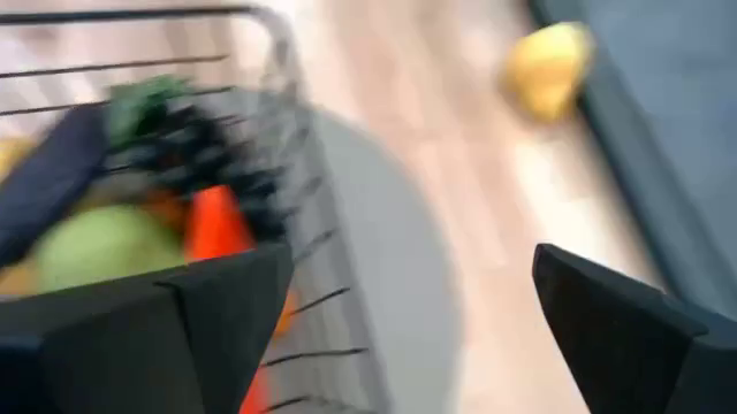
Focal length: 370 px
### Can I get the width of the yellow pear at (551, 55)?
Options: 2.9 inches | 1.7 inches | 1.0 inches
2.9 inches

